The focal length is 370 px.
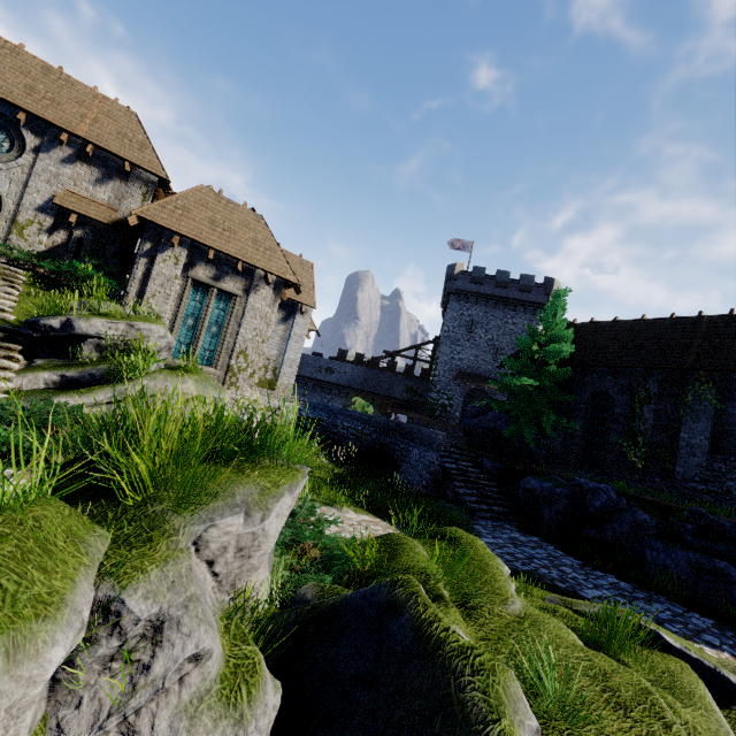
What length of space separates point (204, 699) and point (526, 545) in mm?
10863

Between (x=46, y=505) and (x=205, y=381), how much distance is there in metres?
8.44

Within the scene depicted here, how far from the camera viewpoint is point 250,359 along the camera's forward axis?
16891 mm

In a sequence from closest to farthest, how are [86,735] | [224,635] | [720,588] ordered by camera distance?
[86,735], [224,635], [720,588]

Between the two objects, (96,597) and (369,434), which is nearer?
(96,597)

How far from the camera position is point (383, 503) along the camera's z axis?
11.0m

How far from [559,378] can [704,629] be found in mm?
13328

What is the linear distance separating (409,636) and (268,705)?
973mm

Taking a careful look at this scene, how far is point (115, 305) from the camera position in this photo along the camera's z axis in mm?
10805

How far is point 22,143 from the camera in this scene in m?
14.5

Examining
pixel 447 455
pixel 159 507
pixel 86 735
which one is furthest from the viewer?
pixel 447 455

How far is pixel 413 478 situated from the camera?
49.3 feet

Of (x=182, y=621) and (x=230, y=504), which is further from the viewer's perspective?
(x=230, y=504)

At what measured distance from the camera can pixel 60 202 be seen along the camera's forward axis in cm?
1490

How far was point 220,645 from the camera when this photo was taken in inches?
92.4

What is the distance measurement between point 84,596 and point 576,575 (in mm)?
10587

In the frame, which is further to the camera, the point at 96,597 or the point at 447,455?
the point at 447,455

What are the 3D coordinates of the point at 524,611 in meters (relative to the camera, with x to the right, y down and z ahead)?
(1.92, 2.98, 4.51)

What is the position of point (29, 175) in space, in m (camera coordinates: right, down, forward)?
(-13.44, -7.64, 14.60)

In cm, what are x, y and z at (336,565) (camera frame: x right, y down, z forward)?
(-42, 265, 494)

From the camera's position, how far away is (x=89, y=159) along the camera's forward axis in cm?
1573

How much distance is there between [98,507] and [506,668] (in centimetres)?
305

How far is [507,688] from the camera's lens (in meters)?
2.21
